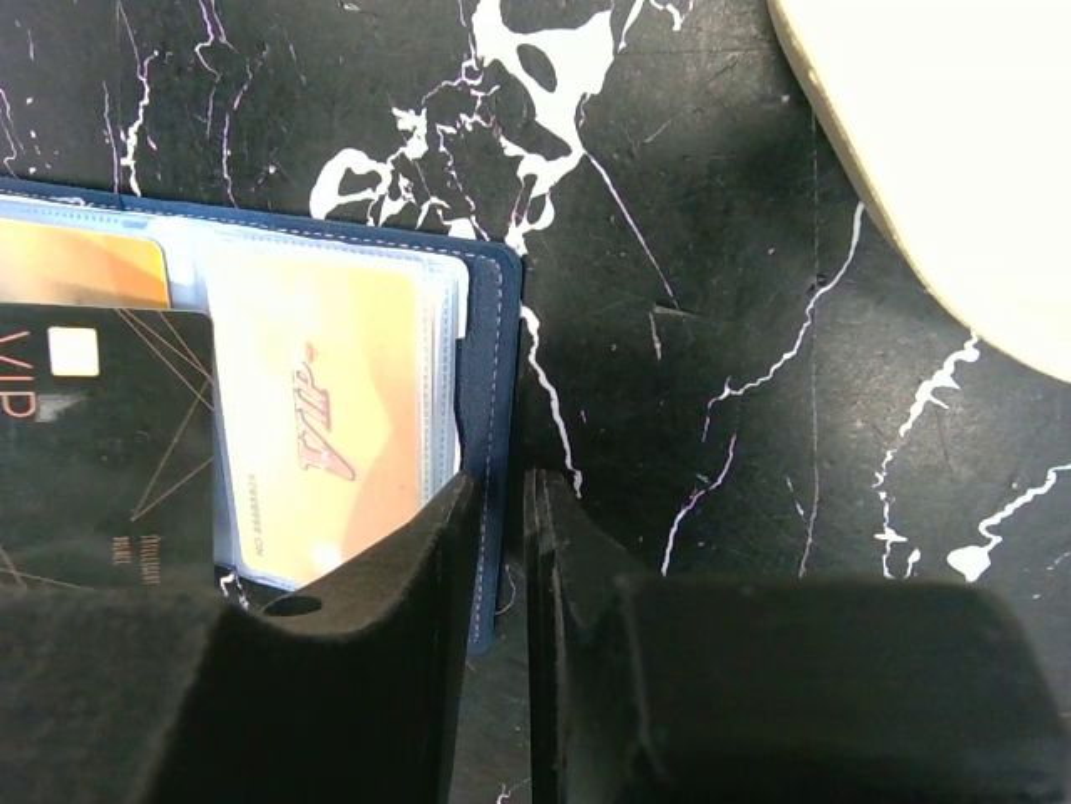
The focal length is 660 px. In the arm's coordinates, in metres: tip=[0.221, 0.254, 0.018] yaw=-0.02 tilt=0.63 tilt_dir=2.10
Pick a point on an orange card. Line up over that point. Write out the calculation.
Orange card: pixel (318, 342)
Where the gripper would land: (506, 476)
Gap right in the image ≈ -0.042 m
Gap up in the image ≈ 0.030 m
Image right, in the arm's axes = (cos(yaw), sin(yaw)) = (cos(-0.02), sin(-0.02)) = (1.000, -0.020)
Image up, in the arm's axes = (-sin(yaw), cos(yaw)) = (0.020, 1.000)
Move = gap right × image right + gap up × image up = -0.042 × (1.000, -0.020) + 0.030 × (0.020, 1.000) = (-0.041, 0.031) m
New position = tip + move = (0.221, 0.254) + (-0.041, 0.031) = (0.180, 0.285) m
Length of the move = √((-0.041)² + 0.031²) = 0.051 m
Lined up to begin with (within 0.02 m)? 0.051 ≥ 0.02, so no
